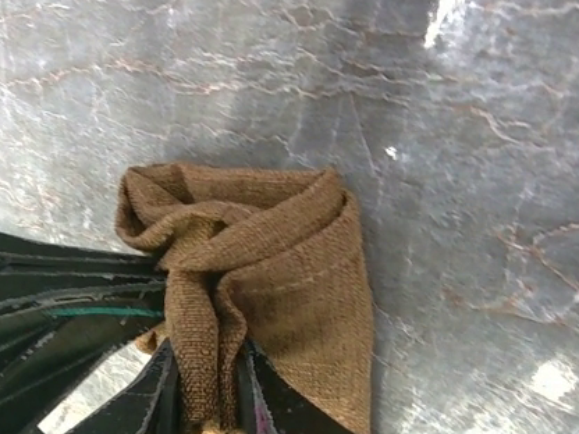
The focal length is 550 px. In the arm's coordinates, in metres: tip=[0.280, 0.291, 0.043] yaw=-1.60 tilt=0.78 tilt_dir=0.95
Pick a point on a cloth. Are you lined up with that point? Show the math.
Cloth: at (258, 248)
Going straight down, the gripper lands at: (274, 305)
Error right in the image: about 0.012 m (measured parallel to the ground, though from here the point appears left of the landing spot)
Error up in the image: about 0.032 m
Image right, in the arm's axes = (cos(yaw), sin(yaw)) = (cos(-1.60), sin(-1.60)) = (-0.029, -1.000)
Image up, in the arm's axes = (-sin(yaw), cos(yaw)) = (1.000, -0.029)
Move = error right * image right + error up * image up = 0.012 * (-0.029, -1.000) + 0.032 * (1.000, -0.029) = (0.032, -0.013) m
Target = tip + move = (0.280, 0.291) + (0.032, -0.013) = (0.312, 0.278) m
Length of the move = sqrt(0.032^2 + (-0.013)^2) = 0.035 m
Lined up (within 0.02 m)? 0.035 >= 0.02, so no
